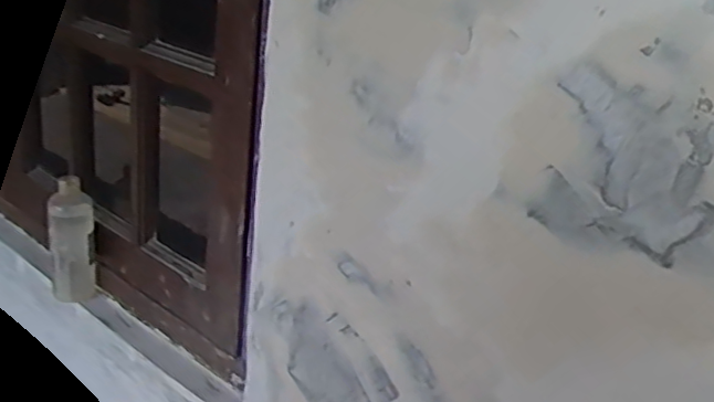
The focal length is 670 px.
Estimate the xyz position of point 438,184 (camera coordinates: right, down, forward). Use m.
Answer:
(0.053, -0.010, 0.434)

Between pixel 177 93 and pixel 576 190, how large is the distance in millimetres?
425

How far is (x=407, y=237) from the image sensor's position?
1.501ft

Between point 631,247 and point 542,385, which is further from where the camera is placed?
point 542,385

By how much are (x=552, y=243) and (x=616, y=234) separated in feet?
0.125

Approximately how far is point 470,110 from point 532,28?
0.062 m

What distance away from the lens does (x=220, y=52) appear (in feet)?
1.945

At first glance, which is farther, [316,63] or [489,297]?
[316,63]

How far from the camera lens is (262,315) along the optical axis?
57.9cm

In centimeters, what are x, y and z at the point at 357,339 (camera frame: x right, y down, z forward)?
(0.0, 10.7, 51.5)

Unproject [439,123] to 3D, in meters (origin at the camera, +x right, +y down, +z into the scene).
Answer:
(0.052, -0.050, 0.424)

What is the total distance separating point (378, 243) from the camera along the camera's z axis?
47.5 cm

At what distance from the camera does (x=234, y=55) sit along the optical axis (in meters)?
0.582

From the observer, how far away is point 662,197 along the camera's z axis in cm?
35.0

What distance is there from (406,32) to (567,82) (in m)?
0.111

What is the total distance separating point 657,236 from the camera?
356 millimetres

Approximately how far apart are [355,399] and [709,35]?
1.187 feet

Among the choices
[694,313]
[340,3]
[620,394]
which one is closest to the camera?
[694,313]

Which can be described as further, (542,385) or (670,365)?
(542,385)

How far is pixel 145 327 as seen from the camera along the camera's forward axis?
0.764 metres

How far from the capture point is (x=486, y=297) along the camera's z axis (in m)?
0.431

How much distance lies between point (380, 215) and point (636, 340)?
182 mm

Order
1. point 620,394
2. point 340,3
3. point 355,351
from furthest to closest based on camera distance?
point 355,351, point 340,3, point 620,394
